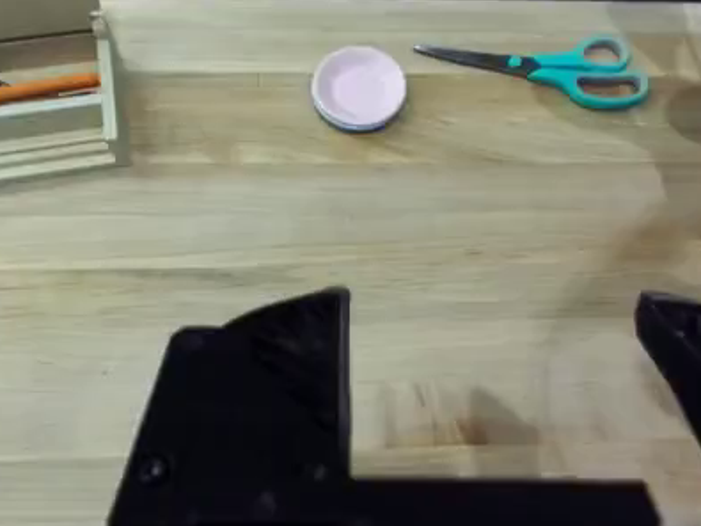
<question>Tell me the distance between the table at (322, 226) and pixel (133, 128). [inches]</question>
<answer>Roughly 7 in in a straight line.</answer>
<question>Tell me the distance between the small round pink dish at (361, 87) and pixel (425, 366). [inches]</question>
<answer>Roughly 10 in in a straight line.</answer>
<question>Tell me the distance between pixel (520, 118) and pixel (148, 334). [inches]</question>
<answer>Roughly 14 in in a straight line.</answer>
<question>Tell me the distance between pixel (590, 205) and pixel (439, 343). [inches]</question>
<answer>Roughly 7 in in a straight line.</answer>
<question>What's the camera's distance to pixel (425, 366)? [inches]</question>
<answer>I'd say 19 in.</answer>
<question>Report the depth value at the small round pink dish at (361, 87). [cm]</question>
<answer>Estimated at 56 cm.</answer>
